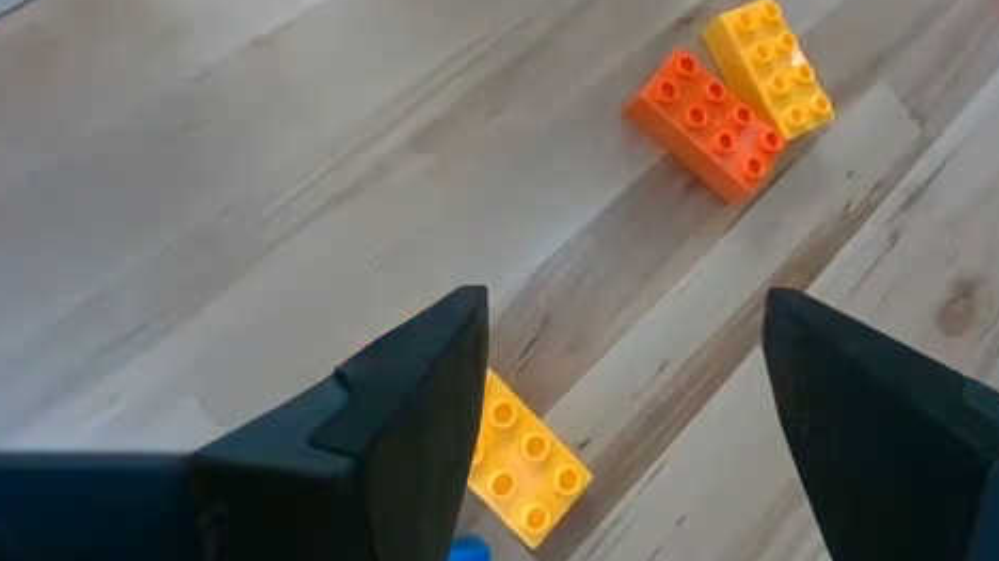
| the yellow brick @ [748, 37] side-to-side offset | right by 66 millimetres |
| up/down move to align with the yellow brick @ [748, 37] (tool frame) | up by 20 millimetres |
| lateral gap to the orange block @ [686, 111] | right by 35 millimetres |
